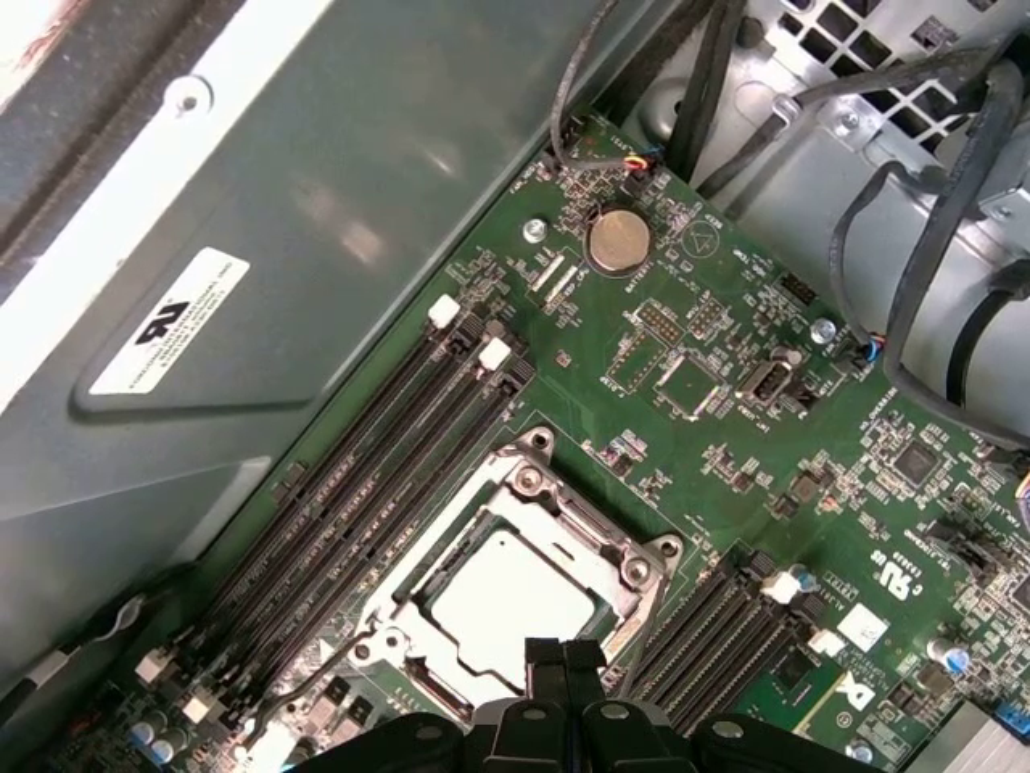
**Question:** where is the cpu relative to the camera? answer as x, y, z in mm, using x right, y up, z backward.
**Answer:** [-1, -64, -206]

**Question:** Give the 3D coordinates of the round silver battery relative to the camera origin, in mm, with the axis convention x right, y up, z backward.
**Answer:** [33, 49, -205]

